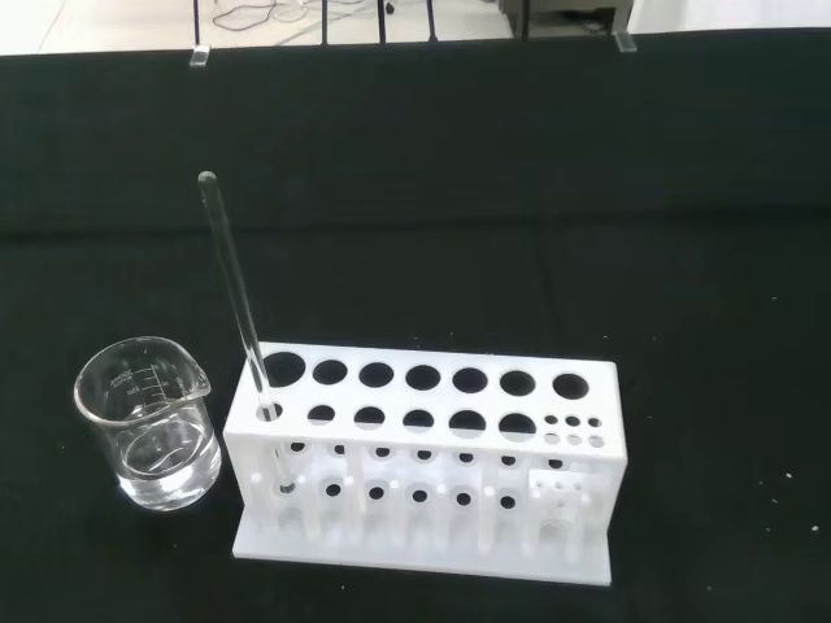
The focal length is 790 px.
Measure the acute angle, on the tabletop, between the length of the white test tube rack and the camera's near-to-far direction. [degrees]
84 degrees
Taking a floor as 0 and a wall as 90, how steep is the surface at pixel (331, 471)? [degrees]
5 degrees
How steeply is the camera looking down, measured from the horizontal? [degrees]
46 degrees
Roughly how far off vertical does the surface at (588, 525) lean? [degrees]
7 degrees
